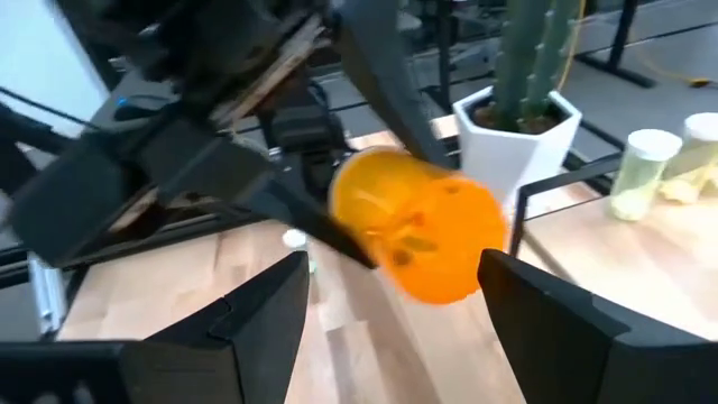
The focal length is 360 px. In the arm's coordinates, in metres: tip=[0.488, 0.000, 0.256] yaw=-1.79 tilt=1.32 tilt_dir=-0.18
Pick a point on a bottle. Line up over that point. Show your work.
Bottle: pixel (421, 226)
Where the gripper would land: below the image
Gap right in the image ≈ 0.008 m
Gap up in the image ≈ 0.019 m
Image right, in the arm's axes = (cos(yaw), sin(yaw)) = (cos(-1.79), sin(-1.79)) = (-0.217, -0.976)
Image up, in the arm's axes = (-sin(yaw), cos(yaw)) = (0.976, -0.217)
Move = gap right · image right + gap up · image up = 0.008 · (-0.217, -0.976) + 0.019 · (0.976, -0.217) = (0.017, -0.012) m
New position = tip + move = (0.488, 0.000) + (0.017, -0.012) = (0.505, -0.012) m
Distance to move = √(0.017² + (-0.012)²) = 0.021 m
Already lined up (within 0.02 m)? 0.021 ≥ 0.02, so no
